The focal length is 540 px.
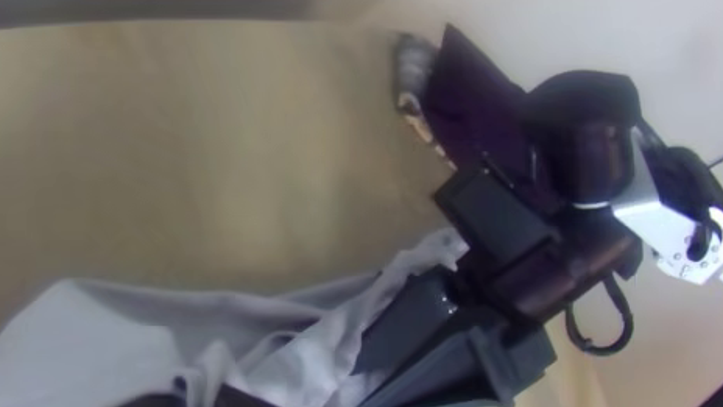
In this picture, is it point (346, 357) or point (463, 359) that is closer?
point (463, 359)

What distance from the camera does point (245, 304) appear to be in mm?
315

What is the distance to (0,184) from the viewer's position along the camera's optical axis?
0.789 ft

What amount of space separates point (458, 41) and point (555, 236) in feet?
1.452

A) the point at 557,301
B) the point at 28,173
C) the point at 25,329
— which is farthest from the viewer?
the point at 557,301

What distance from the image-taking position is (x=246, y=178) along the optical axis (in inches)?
15.28

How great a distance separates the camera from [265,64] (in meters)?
0.477

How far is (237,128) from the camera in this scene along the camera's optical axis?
406 millimetres

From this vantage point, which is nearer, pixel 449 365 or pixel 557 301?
pixel 449 365

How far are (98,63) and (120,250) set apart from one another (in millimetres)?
143

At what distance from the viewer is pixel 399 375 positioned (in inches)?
10.39

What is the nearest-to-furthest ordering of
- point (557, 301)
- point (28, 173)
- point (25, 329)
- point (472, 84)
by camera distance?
point (25, 329) < point (28, 173) < point (557, 301) < point (472, 84)

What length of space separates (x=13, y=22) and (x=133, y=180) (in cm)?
38.2

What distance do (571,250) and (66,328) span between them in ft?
0.922

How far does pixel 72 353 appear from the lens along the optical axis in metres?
0.220

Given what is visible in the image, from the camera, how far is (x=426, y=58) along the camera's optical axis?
0.692 meters

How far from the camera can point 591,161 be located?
0.283 metres

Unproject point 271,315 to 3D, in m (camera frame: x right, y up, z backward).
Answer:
(-0.055, -0.070, -0.325)

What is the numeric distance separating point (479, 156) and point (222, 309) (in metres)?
0.427

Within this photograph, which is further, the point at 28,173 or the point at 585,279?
the point at 585,279

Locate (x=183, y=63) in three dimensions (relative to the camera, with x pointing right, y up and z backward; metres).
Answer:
(-0.134, 0.113, -0.396)

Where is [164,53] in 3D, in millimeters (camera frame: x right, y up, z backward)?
(-146, 119, -385)

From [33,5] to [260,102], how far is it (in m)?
0.323
